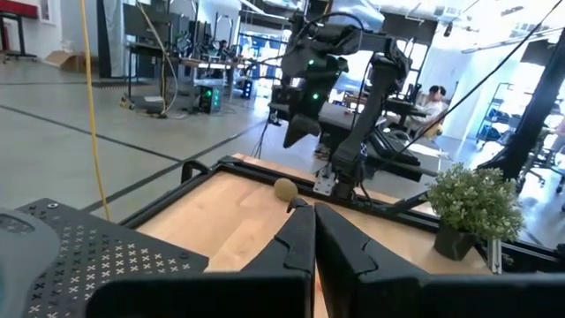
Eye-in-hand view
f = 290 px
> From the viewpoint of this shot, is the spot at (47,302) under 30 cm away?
Yes
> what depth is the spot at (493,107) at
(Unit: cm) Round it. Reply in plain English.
Approximately 457 cm.
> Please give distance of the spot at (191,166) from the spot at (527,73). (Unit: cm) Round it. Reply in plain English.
Roughly 565 cm.
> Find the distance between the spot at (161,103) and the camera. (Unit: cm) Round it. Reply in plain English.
461 cm, roughly.
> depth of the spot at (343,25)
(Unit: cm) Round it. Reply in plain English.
54 cm or so.
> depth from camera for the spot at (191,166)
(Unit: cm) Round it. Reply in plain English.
Close to 79 cm.
